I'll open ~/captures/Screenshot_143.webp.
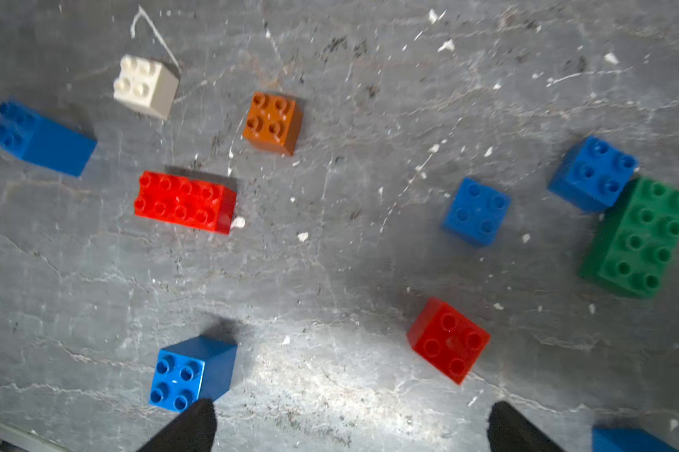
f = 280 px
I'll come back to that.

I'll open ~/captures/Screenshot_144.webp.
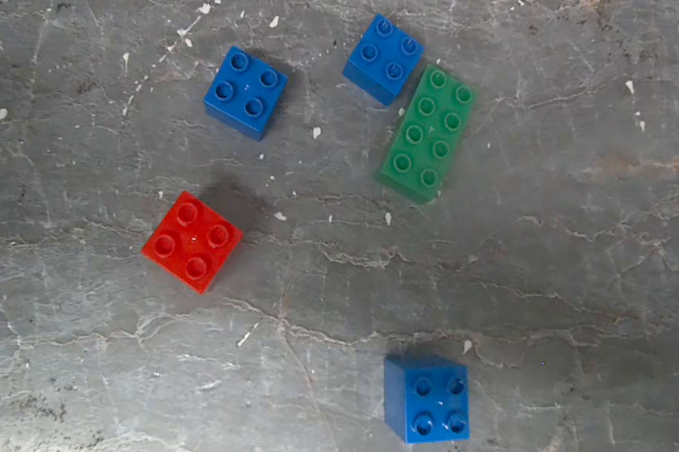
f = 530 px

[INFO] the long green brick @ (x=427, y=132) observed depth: 28 centimetres
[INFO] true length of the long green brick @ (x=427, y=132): 7 centimetres
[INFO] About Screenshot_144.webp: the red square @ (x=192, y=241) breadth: 3 centimetres
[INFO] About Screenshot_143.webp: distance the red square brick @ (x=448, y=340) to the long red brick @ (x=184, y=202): 19 centimetres
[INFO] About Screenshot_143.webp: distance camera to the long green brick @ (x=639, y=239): 17 centimetres
